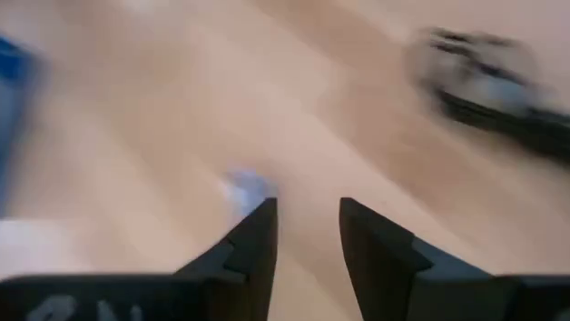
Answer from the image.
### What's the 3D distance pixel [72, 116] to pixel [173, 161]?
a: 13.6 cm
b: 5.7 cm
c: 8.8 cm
a

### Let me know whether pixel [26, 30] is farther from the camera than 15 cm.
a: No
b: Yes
b

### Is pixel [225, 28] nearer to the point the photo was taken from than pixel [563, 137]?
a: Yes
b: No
b

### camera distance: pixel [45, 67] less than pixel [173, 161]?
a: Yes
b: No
b

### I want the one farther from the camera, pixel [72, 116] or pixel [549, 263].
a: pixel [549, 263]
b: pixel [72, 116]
b

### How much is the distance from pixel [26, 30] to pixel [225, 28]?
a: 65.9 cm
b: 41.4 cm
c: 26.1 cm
c

